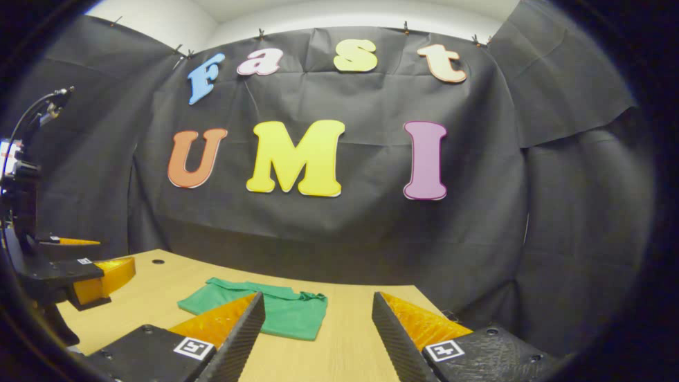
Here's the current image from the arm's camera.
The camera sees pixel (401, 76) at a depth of 78.5 cm.
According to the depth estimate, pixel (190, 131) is 84.6 cm from the camera.
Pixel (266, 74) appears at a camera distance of 86.5 cm.
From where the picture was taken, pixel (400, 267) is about 72.9 cm away.
